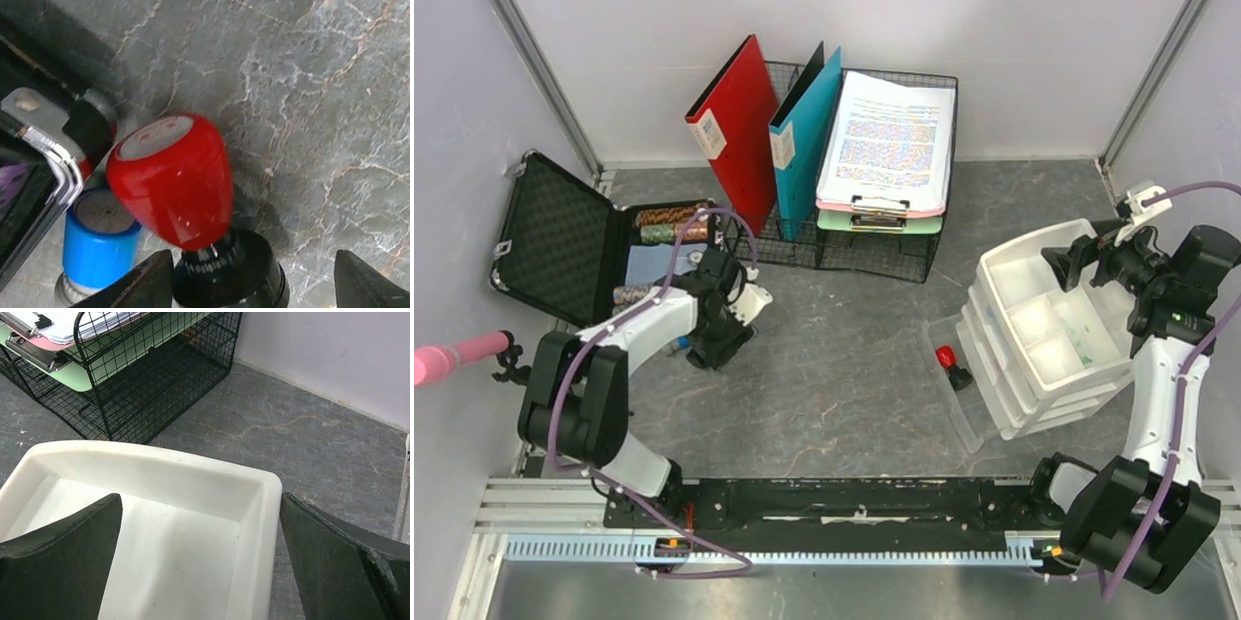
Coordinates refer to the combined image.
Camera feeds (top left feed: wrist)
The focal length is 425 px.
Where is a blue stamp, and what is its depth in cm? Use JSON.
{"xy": [95, 244], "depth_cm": 14.6}
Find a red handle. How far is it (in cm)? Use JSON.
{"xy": [174, 185], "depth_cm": 11.5}
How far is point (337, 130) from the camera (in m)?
0.131
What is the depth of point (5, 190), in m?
0.122
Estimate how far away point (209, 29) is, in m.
0.118
